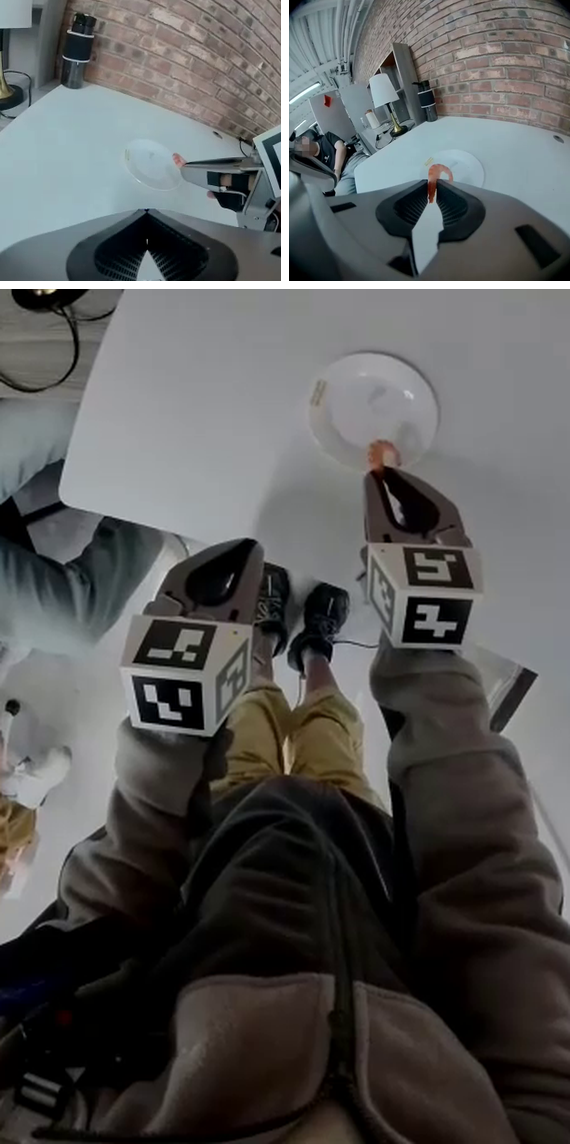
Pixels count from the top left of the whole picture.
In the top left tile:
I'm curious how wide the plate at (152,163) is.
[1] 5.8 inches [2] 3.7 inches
1
